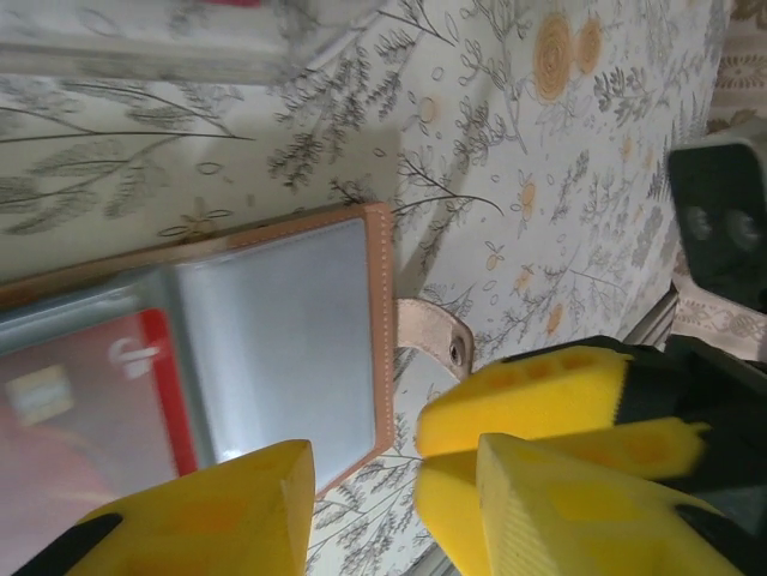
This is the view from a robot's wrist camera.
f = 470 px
Q1. Distance and direction, both horizontal and vertical, from the gripper's aim to the red VIP credit card @ column 94, row 426 in meters?
A1. 0.066 metres to the left / 0.001 metres up

Q2. how far do the fingers have to go forward to get to the red VIP credit card @ column 94, row 426
Use meters.
A2. 0.008 metres

